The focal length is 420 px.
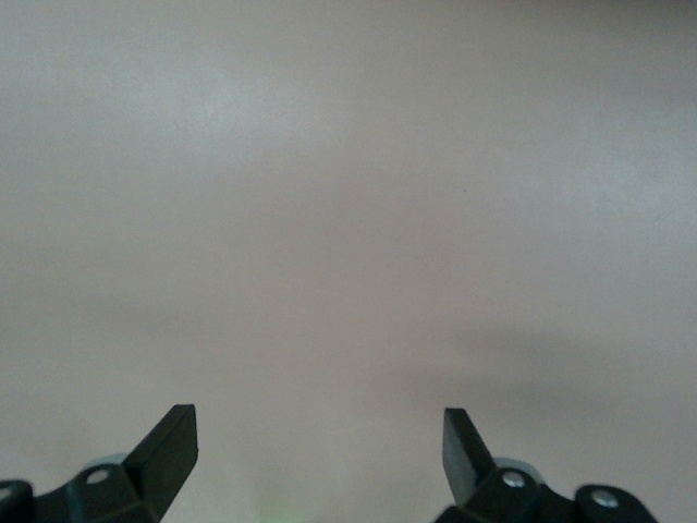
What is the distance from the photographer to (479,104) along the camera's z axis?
0.527 metres

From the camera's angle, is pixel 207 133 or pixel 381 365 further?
pixel 381 365

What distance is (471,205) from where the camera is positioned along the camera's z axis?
549mm

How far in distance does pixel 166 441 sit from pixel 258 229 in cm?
46.4

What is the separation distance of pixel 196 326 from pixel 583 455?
58.1cm

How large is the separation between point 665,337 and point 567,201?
23.0cm

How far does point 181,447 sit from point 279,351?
18.51 inches

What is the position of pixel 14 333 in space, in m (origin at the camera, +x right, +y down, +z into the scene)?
(-0.502, 0.106, 0.622)

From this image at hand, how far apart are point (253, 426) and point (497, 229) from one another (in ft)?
1.471

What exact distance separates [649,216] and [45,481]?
96.6cm

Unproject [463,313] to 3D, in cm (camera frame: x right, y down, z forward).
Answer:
(15.3, 6.8, 57.4)

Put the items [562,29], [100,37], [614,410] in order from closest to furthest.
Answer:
[562,29]
[100,37]
[614,410]

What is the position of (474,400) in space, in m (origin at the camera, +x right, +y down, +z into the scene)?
(0.174, 0.194, 0.593)

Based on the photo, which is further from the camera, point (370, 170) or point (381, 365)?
point (381, 365)

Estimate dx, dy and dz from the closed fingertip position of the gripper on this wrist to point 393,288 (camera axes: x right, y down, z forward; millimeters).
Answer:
(68, -26, 411)

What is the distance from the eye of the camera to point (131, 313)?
0.605m

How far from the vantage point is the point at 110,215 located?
582 mm

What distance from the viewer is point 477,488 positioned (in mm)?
110

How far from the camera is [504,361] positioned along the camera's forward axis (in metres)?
0.580

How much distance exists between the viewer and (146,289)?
0.598 metres

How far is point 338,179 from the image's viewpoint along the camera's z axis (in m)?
0.555

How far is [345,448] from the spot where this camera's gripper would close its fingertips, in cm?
50.3

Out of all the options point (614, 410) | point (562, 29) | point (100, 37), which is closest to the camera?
point (562, 29)

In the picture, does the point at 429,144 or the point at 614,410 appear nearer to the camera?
the point at 429,144

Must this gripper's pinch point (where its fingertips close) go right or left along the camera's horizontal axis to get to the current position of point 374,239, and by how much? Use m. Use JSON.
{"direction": "right", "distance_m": 0.041}

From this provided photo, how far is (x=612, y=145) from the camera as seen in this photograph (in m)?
0.525

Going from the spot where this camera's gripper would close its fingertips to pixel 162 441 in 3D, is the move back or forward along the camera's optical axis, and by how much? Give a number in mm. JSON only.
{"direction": "back", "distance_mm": 40}
